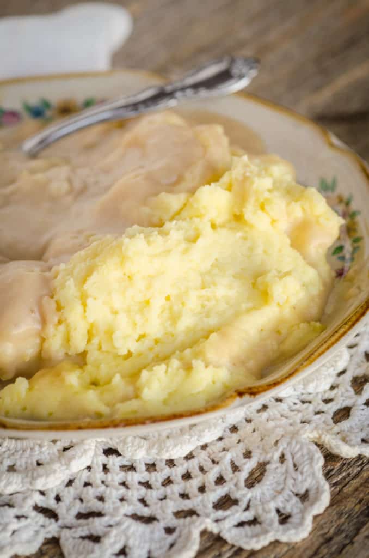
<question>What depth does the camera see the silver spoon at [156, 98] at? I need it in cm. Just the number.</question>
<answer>44.0</answer>
